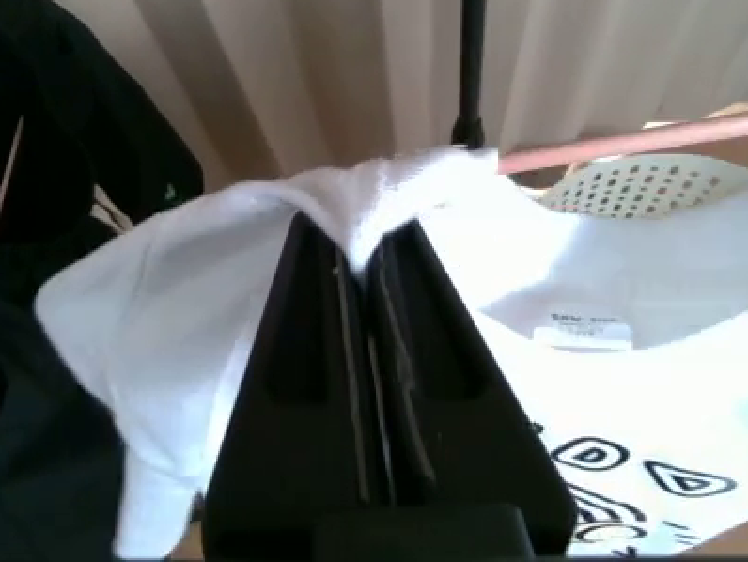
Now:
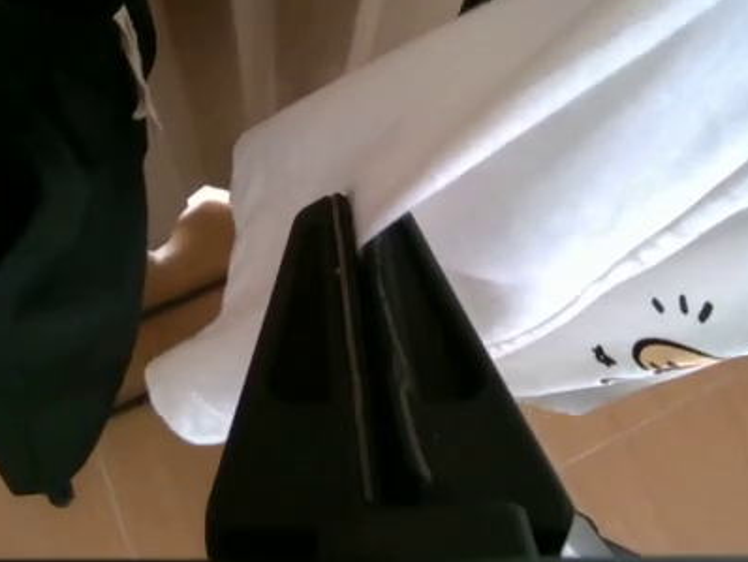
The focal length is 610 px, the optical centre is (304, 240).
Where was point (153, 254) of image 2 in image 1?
hidden
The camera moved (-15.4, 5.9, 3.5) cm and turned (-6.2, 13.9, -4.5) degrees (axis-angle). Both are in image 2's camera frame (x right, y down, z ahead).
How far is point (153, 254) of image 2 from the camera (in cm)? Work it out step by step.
Match in image 1: hidden, so can't triangulate
Depth by eye ≈ 137.1 cm
